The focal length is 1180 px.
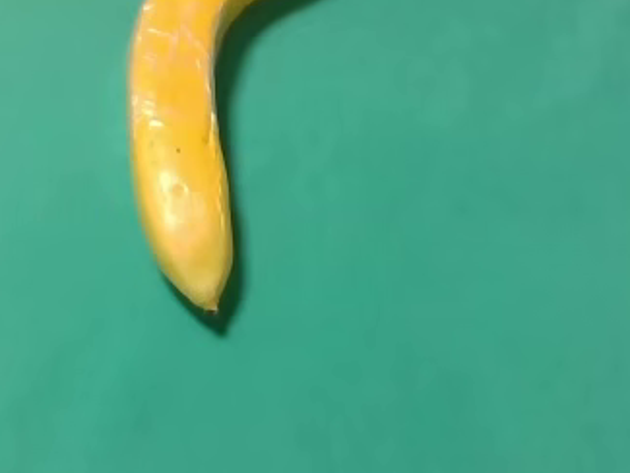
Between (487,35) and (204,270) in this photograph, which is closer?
(204,270)

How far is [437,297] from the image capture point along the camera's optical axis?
1.311 feet

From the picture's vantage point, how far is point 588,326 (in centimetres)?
40.9

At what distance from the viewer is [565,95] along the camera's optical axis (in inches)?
18.95

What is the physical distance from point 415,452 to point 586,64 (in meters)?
0.209

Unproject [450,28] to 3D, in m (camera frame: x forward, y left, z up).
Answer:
(0.491, -0.055, 0.085)

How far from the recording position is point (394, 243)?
0.411 metres

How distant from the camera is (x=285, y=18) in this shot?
18.88 inches

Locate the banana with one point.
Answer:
(189,92)

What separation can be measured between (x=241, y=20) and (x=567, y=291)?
16.6 cm

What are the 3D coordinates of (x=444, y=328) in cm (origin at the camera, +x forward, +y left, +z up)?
(39.2, -4.3, -3.1)

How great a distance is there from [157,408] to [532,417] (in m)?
0.120

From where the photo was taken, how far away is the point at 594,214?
1.454 feet

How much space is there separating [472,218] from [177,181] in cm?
11.8

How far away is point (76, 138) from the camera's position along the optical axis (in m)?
0.414

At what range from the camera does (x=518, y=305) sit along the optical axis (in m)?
0.408
